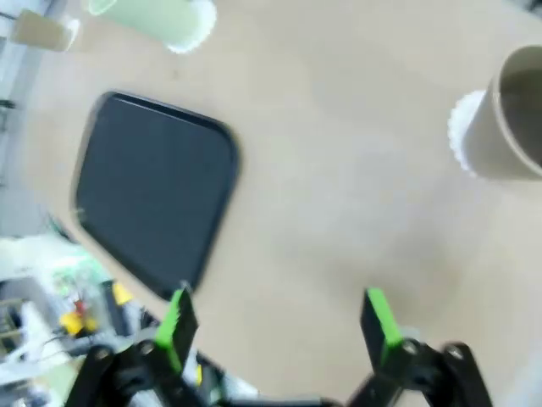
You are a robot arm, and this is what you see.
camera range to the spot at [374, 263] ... 31.2 centimeters
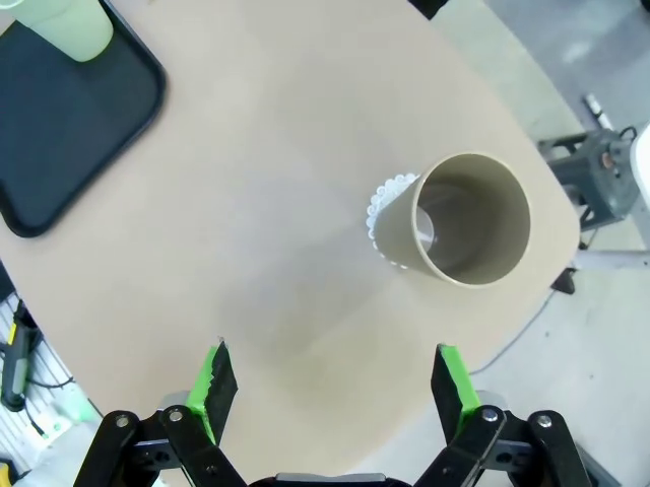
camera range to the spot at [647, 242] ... 138.8 centimeters
